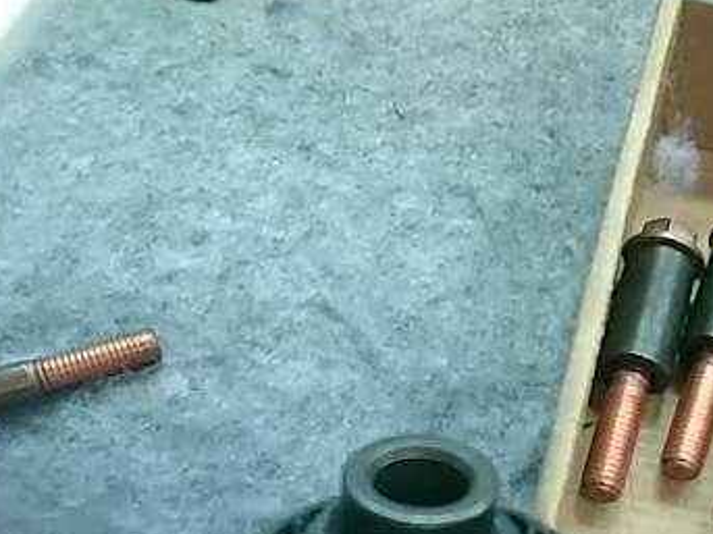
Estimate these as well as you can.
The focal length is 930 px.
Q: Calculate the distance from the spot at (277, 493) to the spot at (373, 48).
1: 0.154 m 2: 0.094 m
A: 1
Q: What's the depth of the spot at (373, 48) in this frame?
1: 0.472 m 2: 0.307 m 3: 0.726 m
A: 2
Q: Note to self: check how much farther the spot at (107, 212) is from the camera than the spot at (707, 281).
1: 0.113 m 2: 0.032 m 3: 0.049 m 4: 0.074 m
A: 3
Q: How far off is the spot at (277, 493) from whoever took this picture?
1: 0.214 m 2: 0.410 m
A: 1
